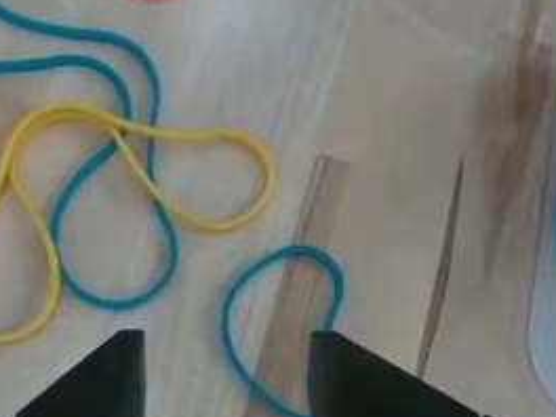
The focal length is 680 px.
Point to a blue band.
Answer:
[123, 97]

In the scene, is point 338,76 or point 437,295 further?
point 338,76

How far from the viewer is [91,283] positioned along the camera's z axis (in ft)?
0.632

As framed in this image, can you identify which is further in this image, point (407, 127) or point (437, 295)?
point (407, 127)

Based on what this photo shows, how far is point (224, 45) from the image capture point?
0.230m

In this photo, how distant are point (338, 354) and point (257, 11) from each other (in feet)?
0.543

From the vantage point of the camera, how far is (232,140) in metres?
0.217

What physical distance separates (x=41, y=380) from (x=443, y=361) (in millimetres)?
114

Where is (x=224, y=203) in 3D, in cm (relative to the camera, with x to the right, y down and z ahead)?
(-1.7, -0.1, 20.9)

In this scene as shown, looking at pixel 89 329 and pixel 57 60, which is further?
pixel 57 60

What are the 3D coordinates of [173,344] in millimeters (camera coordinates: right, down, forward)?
(-30, 38, 190)

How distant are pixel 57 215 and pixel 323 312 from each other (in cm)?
8.3

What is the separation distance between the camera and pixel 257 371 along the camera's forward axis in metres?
0.191

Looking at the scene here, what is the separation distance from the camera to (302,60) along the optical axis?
233 mm

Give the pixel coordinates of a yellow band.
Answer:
(30, 207)

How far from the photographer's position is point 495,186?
0.742ft

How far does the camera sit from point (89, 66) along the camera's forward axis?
219mm

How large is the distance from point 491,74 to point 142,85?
116mm

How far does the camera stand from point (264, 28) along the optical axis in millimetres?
235
